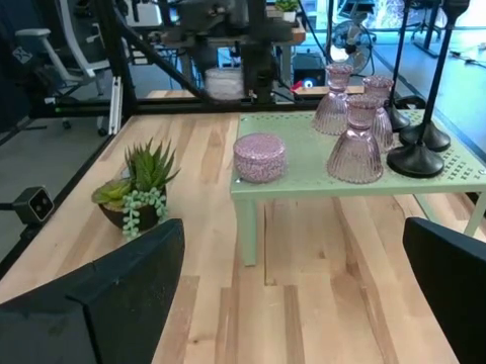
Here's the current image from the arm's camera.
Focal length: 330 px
Estimate the distance from the fingertips to the black candlestick at pixel column 416, row 162. Answer in mm. No need to be exact. 337
